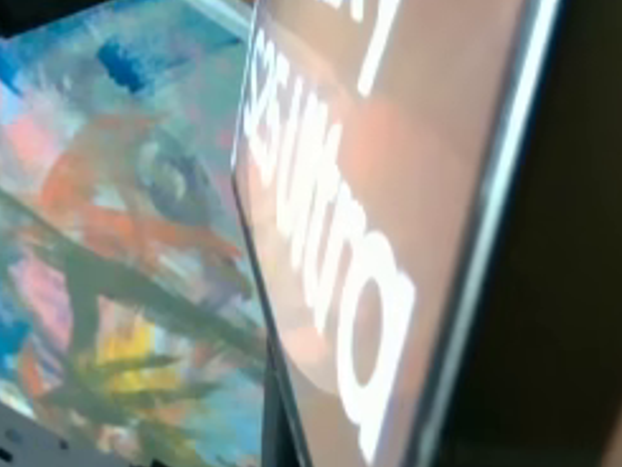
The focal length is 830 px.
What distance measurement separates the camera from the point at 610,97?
41 millimetres

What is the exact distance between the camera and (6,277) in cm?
115.8

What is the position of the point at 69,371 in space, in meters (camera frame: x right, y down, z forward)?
(-0.383, 0.220, 1.286)

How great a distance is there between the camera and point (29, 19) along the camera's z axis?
19.7cm

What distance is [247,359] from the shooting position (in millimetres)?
1196

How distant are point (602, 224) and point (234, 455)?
1392 mm

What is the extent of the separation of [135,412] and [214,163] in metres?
0.56

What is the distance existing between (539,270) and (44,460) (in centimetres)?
33.6

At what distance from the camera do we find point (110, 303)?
116.1cm

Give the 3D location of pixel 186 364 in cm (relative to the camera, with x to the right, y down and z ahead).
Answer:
(-18.7, 19.6, 122.6)

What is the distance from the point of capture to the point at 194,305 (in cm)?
113.1

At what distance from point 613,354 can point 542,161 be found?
0.01 meters

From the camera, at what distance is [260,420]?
129.6 centimetres

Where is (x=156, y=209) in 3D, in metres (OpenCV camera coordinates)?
(-0.194, -0.030, 1.022)

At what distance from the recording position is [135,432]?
1378mm

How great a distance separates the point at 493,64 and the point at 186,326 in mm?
1143

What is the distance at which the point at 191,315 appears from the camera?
114.9 cm
